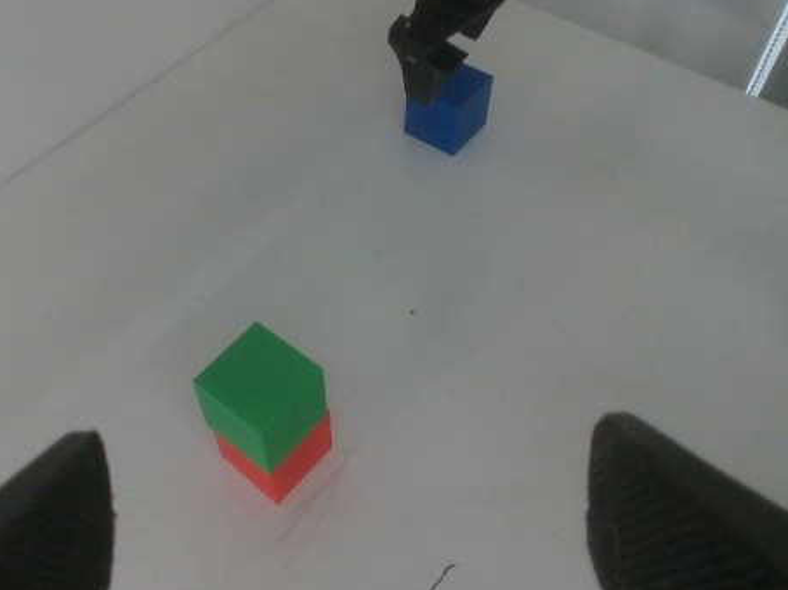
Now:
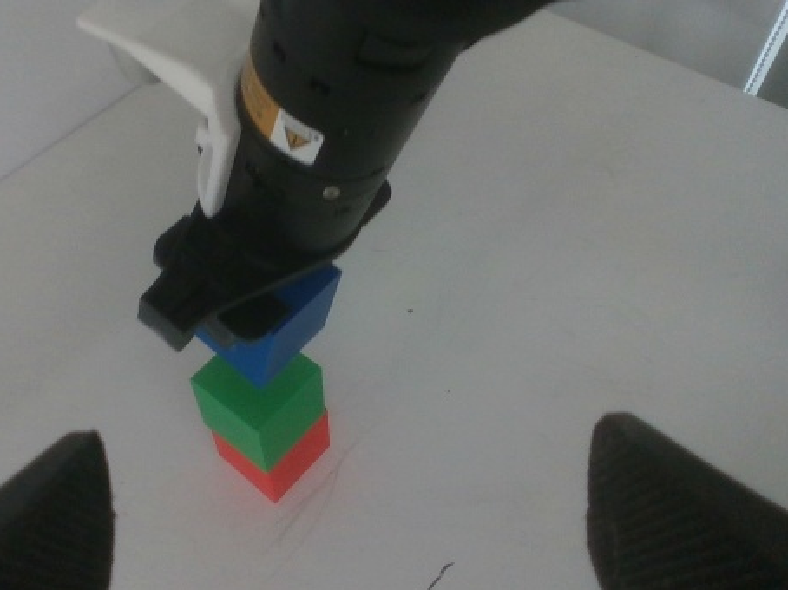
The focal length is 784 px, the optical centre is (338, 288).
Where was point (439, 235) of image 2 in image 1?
[441, 236]
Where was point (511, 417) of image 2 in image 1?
[512, 418]
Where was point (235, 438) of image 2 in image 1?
[237, 439]
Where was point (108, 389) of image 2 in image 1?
[111, 391]
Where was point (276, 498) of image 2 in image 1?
[279, 500]
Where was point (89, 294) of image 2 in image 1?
[92, 296]
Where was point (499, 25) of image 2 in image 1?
moved
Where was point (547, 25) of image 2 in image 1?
[550, 26]
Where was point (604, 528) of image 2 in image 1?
on the gripper
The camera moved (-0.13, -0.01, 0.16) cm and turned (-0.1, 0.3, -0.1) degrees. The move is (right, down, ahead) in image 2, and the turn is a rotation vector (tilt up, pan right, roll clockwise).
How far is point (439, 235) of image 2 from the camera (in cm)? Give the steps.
Match in image 1: (441, 236)
Lens distortion: small
With the camera's turn undone = (441, 236) rotated by (0.1, -0.3, 0.1) degrees = (437, 235)
Disparity in x = 437 - 439 = -2 px, too small to triangulate
Depth ≈ 61.4 cm
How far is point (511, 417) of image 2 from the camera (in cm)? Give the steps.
Match in image 1: (512, 418)
Lens distortion: small
With the camera's turn undone = (512, 418) rotated by (0.1, -0.3, 0.1) degrees = (507, 417)
Disparity in x = 507 - 511 = -4 px, too small to triangulate
Depth ≈ 51.3 cm
